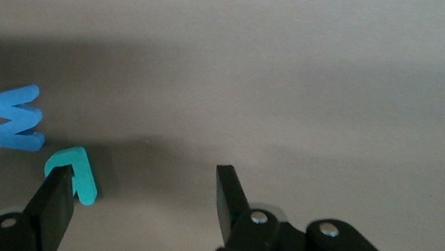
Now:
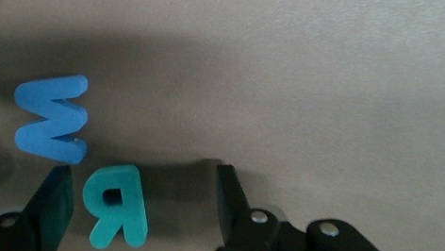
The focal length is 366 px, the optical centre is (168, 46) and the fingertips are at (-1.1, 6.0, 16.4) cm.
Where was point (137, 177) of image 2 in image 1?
[84, 155]
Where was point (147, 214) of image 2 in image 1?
[95, 181]
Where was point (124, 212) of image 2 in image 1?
[77, 181]
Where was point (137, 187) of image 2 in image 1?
[85, 162]
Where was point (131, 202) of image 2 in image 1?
[81, 173]
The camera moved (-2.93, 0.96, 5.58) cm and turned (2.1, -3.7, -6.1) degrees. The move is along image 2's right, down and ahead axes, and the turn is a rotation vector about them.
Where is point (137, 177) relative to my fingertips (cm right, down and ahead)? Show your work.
In image 1: (84, 155)
Lens distortion: small
Without the rotation = (84, 155) rotated by (-2.1, 3.7, 6.1) degrees = (96, 160)
Disparity in x = 96 - 137 = -41 px
Pixels from centre = 96 - 168 = -72 px
Depth = (focal length * move right - pixels from centre * move ahead) / disparity = (366 * (-2.93) - (-72) * 5.58) / (-41) = (-1072.38 - (-401.76)) / (-41) = -670.62 / (-41) = 16.4 cm
Right of the camera = (x - centre x) * depth / focal length = (137 - 168) * 16.4 / 366 = -1.4 cm
Down from the camera = (y - centre y) * depth / focal length = (177 - 46) * 16.4 / 366 = 5.9 cm
Offset = (right, down, depth) - fingertips = (-1.4, 5.9, 16.4) - (-1.1, 6.0, 16.4) = (-0.3, -0.1, 0.0) cm
Would closing now pinch that exact spot? yes
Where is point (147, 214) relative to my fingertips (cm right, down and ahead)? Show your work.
In image 1: (95, 181)
Lens distortion: small
Without the rotation = (95, 181) rotated by (-2.1, 3.7, 6.1) degrees = (104, 187)
Disparity in x = 104 - 147 = -43 px
Pixels from centre = 104 - 168 = -64 px
Depth = (focal length * move right - pixels from centre * move ahead) / disparity = (366 * (-2.93) - (-64) * 5.58) / (-43) = (-1072.38 - (-357.12)) / (-43) = -715.26 / (-43) = 16.6 cm
Right of the camera = (x - centre x) * depth / focal length = (147 - 168) * 16.6 / 366 = -1.0 cm
Down from the camera = (y - centre y) * depth / focal length = (214 - 46) * 16.6 / 366 = 7.6 cm
Offset = (right, down, depth) - fingertips = (-1.0, 7.6, 16.6) - (-1.1, 6.0, 16.4) = (0.1, 1.6, 0.2) cm
Would closing now pinch that exact spot? maybe
